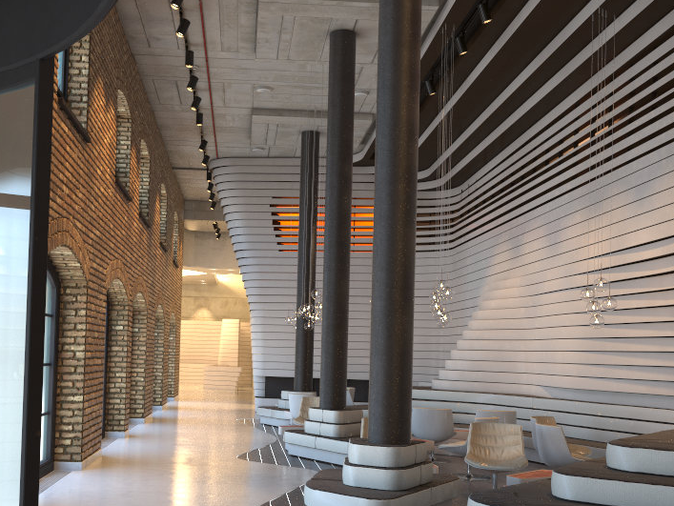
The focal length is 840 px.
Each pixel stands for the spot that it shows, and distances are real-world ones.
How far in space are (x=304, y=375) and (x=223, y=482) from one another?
302 inches

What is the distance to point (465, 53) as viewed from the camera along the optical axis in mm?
12854

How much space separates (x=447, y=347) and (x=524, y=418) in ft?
20.1

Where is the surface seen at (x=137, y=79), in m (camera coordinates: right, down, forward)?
(-3.35, -2.90, 14.26)

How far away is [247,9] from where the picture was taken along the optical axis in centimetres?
1176

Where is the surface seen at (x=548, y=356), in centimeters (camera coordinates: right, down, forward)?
(321, 159, 1294)

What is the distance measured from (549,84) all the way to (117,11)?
6.27 m

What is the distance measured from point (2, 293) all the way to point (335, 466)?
844 cm

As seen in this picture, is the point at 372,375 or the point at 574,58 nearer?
the point at 372,375

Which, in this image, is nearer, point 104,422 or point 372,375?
point 372,375

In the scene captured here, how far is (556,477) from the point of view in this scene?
5557mm

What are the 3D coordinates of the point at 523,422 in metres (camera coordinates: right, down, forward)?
(2.88, 2.62, 12.98)

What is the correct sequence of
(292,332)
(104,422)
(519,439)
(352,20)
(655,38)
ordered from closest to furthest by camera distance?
(519,439) < (655,38) < (352,20) < (104,422) < (292,332)

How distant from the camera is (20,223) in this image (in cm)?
294

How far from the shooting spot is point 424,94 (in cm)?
1522

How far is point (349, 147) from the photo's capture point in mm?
11941

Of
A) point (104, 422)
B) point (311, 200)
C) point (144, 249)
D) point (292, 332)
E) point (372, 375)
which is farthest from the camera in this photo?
point (292, 332)

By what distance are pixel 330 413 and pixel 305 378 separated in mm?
5513

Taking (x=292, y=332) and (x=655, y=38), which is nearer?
(x=655, y=38)

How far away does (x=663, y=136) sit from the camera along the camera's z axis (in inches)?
390

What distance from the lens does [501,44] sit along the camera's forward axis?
1203 cm

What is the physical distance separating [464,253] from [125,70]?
843cm

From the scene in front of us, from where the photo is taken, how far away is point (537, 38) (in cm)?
1175
